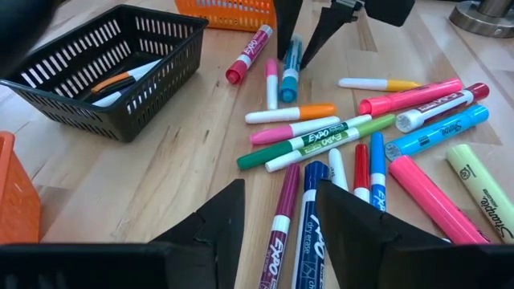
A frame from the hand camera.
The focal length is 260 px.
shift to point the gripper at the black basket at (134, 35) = Left: 16 centimeters, then up: 7 centimeters.
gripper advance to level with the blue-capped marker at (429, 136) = 11 centimeters.
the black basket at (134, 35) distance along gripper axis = 23 centimeters.
